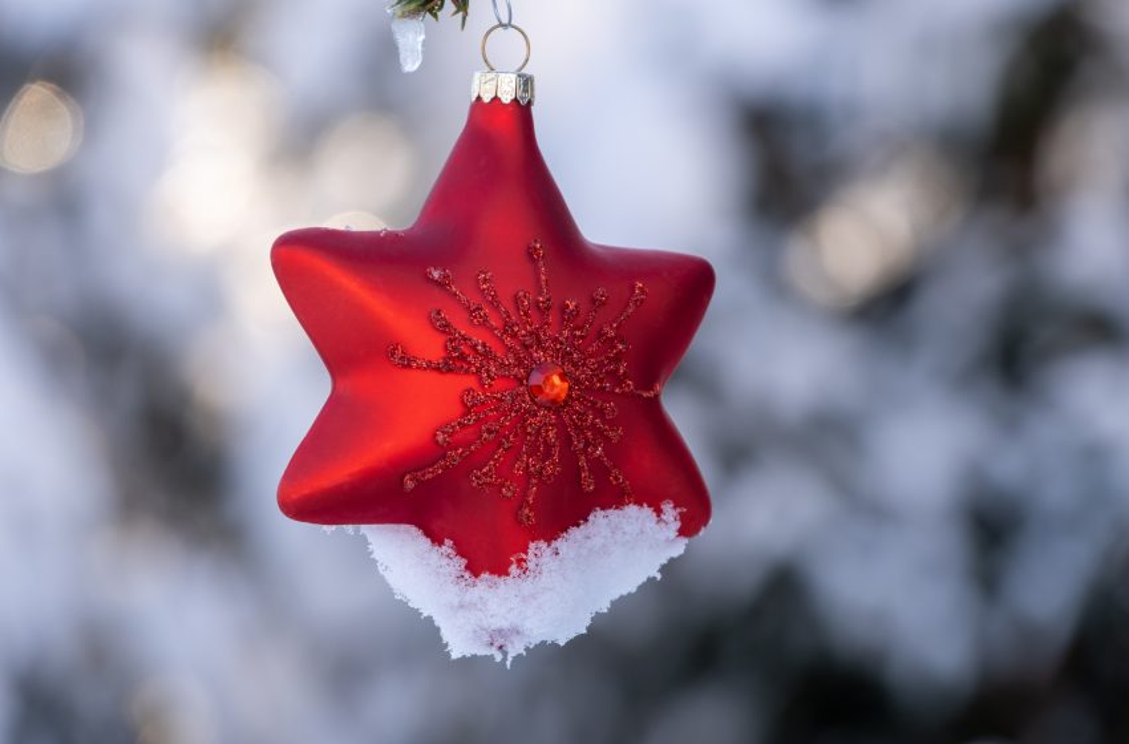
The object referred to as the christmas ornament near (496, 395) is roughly 10.5 centimeters long.
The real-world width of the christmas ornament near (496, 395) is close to 6.4 centimeters.
